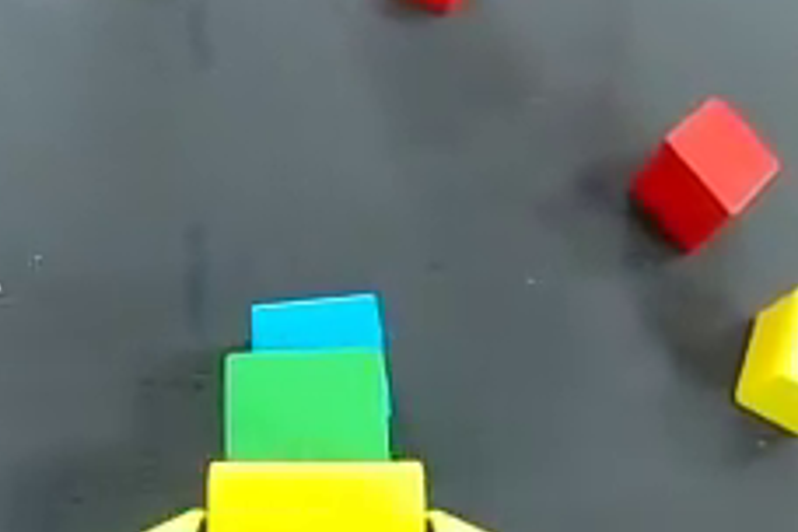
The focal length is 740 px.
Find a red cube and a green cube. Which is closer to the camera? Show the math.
Red cube: pixel (712, 166), depth ≈ 19.3 cm
Green cube: pixel (299, 404), depth ≈ 13.7 cm
Comparison: 13.7 < 19.3
Closer to the camera: green cube
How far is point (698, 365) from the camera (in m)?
0.201
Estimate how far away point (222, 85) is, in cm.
23.8
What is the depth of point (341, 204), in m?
0.221
